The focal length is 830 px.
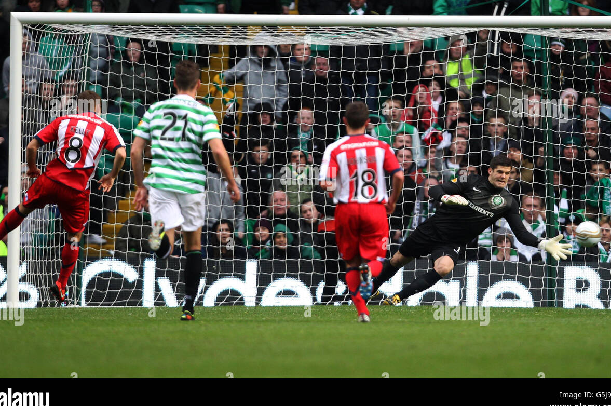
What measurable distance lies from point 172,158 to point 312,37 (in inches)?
126

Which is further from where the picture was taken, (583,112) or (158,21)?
(583,112)

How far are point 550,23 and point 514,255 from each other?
2.93 metres

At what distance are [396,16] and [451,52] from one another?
241 centimetres

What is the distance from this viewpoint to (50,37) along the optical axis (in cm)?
983

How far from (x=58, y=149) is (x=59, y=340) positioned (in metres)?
2.85

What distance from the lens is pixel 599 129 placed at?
407 inches

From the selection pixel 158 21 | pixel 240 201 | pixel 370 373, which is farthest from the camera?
pixel 240 201

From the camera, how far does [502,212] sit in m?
8.50

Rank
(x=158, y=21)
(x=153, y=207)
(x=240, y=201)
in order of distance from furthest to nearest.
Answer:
(x=240, y=201), (x=158, y=21), (x=153, y=207)

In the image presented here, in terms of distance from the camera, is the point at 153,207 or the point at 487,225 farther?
the point at 487,225

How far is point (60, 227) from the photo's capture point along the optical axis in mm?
10160

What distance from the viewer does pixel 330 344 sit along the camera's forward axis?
5.16 m

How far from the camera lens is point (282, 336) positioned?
5.58 meters

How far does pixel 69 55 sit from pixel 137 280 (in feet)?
8.75

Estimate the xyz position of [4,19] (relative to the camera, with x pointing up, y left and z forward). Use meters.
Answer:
(2.58, 4.22, 11.66)

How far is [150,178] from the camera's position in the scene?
669 cm

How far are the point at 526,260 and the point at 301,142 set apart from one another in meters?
3.14

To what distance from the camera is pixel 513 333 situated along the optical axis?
6021 mm

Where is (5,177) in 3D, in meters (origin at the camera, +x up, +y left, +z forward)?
(0.33, 3.98, 11.03)

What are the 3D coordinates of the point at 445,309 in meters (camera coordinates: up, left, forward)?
(-1.06, -1.38, 8.22)

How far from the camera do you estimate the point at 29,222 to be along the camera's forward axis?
29.9 ft
